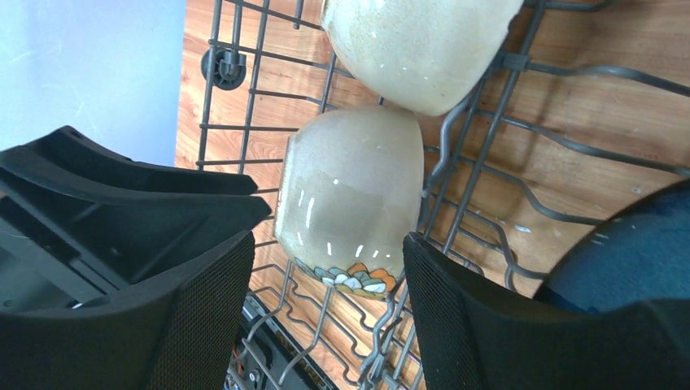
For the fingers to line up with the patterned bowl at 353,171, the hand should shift 1.1cm right.
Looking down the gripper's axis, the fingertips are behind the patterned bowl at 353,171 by 2.9cm.
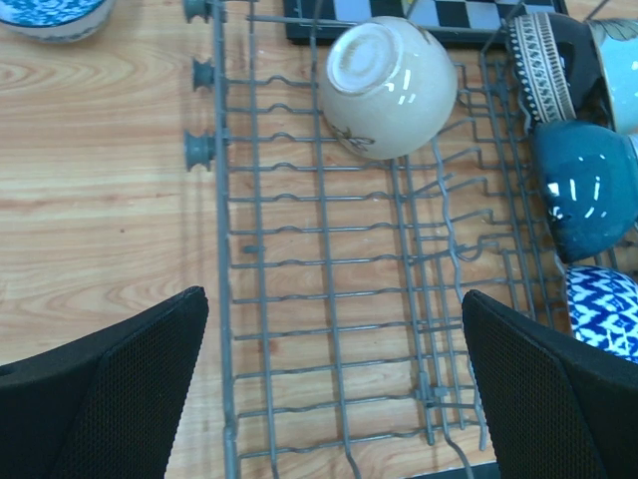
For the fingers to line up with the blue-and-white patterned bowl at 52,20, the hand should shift 25.2cm left.
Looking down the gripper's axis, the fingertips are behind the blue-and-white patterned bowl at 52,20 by 30.2cm.
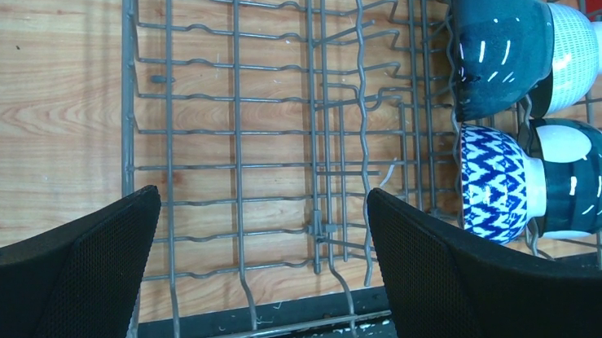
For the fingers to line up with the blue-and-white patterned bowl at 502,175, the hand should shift 18.3cm right.
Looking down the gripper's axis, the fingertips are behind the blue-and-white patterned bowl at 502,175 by 7.9cm.
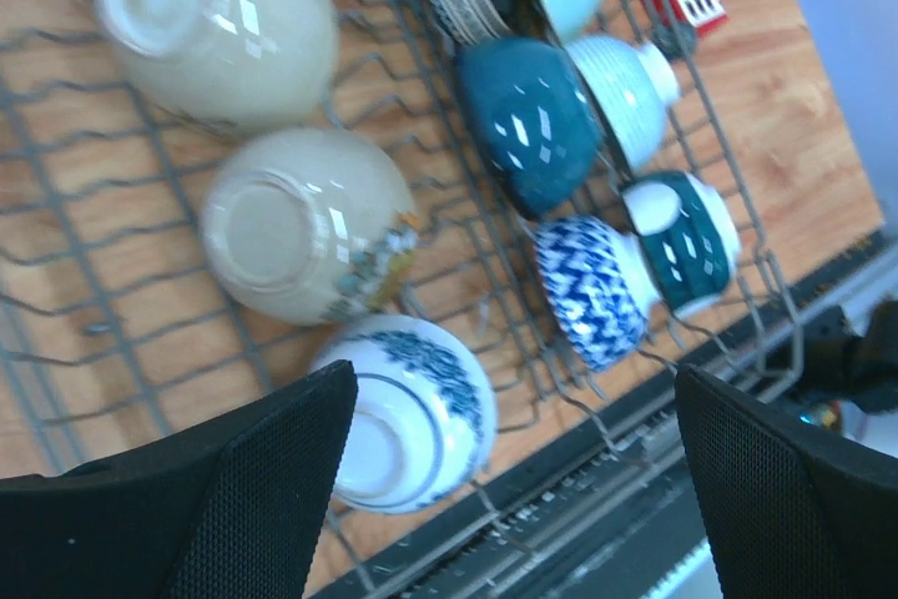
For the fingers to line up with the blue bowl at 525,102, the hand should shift 0.3cm right.
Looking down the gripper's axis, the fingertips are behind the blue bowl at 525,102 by 21.0cm.
